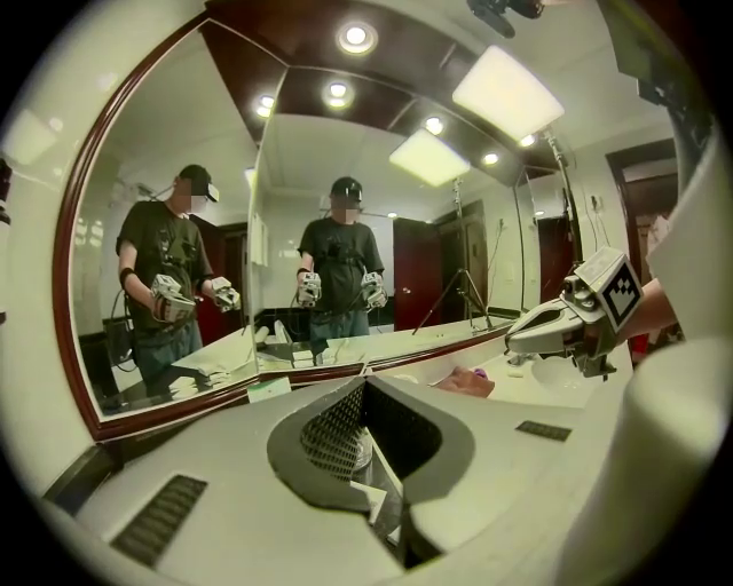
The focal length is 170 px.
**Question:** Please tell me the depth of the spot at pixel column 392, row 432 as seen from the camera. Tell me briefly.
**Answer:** Approximately 3.0 inches.

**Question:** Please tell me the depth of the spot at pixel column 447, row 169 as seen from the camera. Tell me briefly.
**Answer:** About 33.8 inches from the camera.

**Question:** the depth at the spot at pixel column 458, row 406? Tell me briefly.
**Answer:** Looks like 2.5 inches.

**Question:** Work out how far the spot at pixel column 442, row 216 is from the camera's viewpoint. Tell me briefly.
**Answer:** 82.6 inches from the camera.

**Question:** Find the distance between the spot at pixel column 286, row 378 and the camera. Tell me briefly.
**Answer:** Roughly 13.5 inches from the viewpoint.

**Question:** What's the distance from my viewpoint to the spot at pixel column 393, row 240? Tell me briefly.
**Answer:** The depth is 77.0 inches.

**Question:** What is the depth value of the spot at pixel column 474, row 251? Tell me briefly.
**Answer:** About 63.0 inches from the camera.

